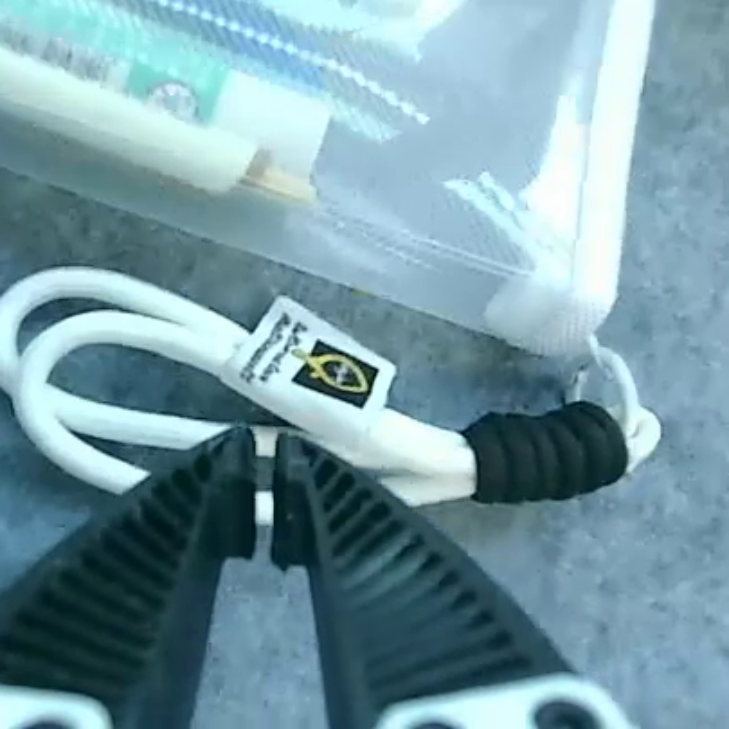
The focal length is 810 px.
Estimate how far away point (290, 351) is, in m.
0.146
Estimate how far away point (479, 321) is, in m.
0.173
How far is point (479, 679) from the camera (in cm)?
8.0
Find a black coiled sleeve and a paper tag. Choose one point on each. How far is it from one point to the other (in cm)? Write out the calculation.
Black coiled sleeve: at (546, 449), depth: about 15.0 cm
Paper tag: at (314, 371), depth: about 14.4 cm
Gap across the image: about 4.5 cm
Depth gap = 15.0 - 14.4 = 0.6 cm
Total distance = sqrt(gap across the image^2 + depth gap^2) = sqrt(4.5^2 + 0.6^2) = 4.5 cm
